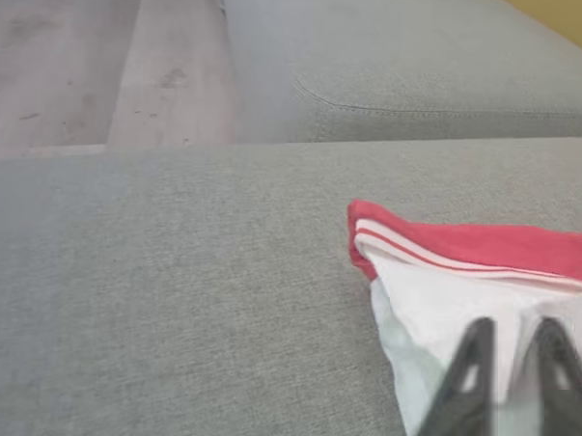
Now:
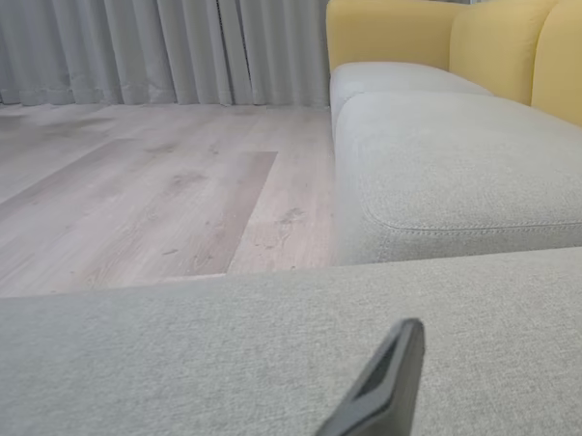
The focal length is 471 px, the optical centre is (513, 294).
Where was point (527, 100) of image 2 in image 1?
out of view
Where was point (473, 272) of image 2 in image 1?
[439, 157]
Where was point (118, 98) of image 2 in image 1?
out of view
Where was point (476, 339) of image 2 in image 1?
[462, 219]
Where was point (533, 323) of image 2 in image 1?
[508, 207]
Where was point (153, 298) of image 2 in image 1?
[113, 169]
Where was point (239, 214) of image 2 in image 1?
[107, 73]
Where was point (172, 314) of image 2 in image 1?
[145, 187]
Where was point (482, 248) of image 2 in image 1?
[424, 132]
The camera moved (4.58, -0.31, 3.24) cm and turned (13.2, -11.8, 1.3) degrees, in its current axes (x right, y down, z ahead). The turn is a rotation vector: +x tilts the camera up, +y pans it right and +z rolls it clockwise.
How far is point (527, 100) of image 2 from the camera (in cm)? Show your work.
Match in image 1: out of view, so can't triangulate
Depth ≈ 156.5 cm
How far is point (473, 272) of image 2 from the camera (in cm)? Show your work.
Match in image 1: (439, 157)
Lens distortion: small
Without the rotation = (439, 157) rotated by (-13.2, 11.8, -1.3) degrees = (536, 271)
Parallax in x = 536 - 473 = 63 px
Pixels from centre = 536 - 513 = 23 px
Depth = (focal length × move right - pixels from centre × move ahead) / parallax = (471 × 4.58 - 23 × 3.24) / 63 = (2157.18 - 74.52) / 63 = 2082.66 / 63 = 33.1 cm
